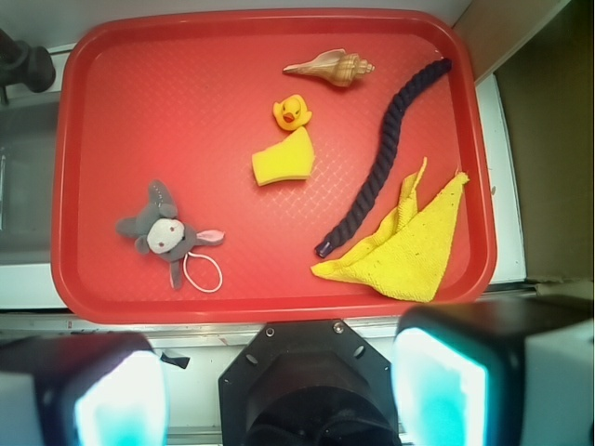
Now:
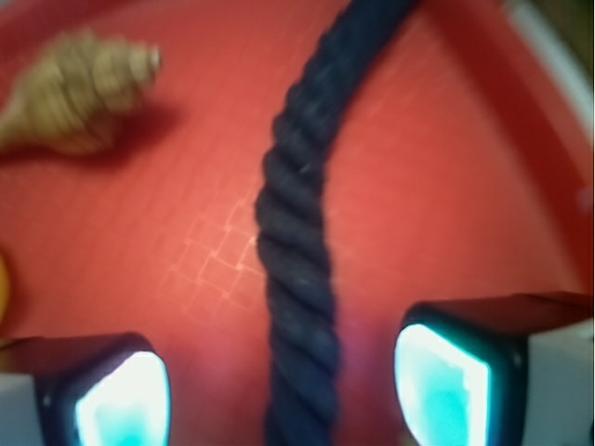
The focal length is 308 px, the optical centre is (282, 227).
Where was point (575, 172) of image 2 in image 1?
[470, 134]
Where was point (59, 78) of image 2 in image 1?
[349, 66]
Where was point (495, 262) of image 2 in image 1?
[440, 152]
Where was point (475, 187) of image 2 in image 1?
[442, 131]
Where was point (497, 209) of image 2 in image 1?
[446, 139]
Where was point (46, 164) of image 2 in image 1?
[322, 85]
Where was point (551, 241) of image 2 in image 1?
[459, 153]
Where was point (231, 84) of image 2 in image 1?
[382, 80]
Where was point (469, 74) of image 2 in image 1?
[453, 100]
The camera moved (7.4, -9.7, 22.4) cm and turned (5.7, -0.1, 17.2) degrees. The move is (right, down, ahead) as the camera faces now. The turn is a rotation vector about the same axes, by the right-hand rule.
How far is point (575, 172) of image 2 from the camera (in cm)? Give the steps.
Match in image 1: (470, 134)
Lens distortion: too large to triangulate
Depth by eye ≈ 7.4 cm
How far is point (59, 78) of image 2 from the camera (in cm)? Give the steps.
Match in image 1: (349, 66)
Lens distortion: too large to triangulate
Depth by eye ≈ 6.9 cm
